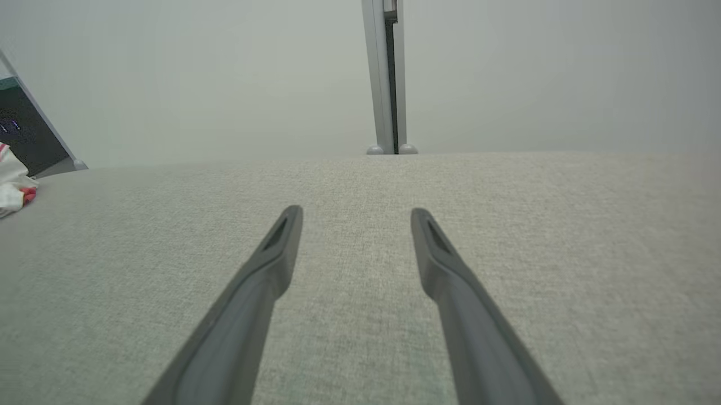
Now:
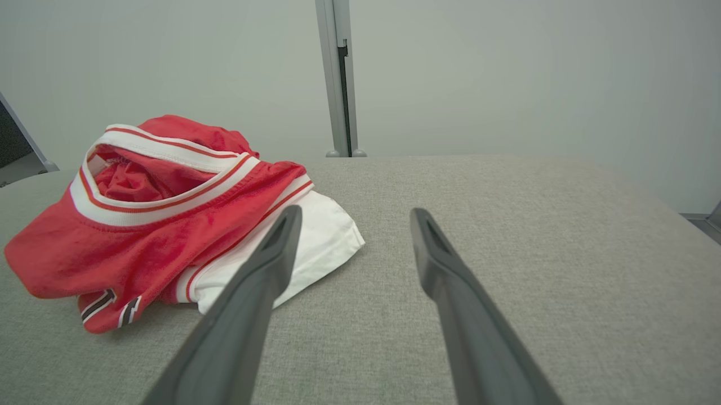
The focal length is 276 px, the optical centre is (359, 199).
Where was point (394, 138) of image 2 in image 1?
[454, 129]
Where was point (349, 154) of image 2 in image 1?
[395, 150]
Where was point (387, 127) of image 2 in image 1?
[446, 116]
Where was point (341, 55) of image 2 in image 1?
[388, 23]
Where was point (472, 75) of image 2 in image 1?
[568, 42]
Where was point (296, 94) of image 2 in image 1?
[331, 78]
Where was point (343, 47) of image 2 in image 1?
[392, 11]
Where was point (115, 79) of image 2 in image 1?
[133, 70]
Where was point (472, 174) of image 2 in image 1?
[619, 184]
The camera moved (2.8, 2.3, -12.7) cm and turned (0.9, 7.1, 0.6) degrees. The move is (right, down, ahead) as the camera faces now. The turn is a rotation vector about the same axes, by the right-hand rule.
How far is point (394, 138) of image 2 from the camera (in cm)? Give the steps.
Match in image 1: (454, 129)
Lens distortion: small
Without the rotation = (454, 129) rotated by (-0.9, -7.1, -0.6) degrees = (416, 135)
Parallax in x = 416 - 394 = 22 px
Pixels from centre = 416 - 359 = 57 px
Depth = (focal length * move right - pixels from centre * move ahead) / parallax = (276 * 2.8 - 57 * (-12.7)) / 22 = (772.8 - (-723.9)) / 22 = 1496.7 / 22 = 68.0 cm
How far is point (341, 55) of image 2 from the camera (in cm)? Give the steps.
Match in image 1: (388, 23)
Lens distortion: small
Without the rotation = (388, 23) rotated by (-0.9, -7.1, -0.6) degrees = (352, 30)
Parallax in y = 30 - 55 = -25 px
Pixels from centre = 30 - 199 = -169 px
Depth = (focal length * move down - pixels from centre * move ahead) / parallax = (276 * 2.3 - (-169) * (-12.7)) / (-25) = (634.8 - 2146.3) / (-25) = -1511.5 / (-25) = 60.5 cm
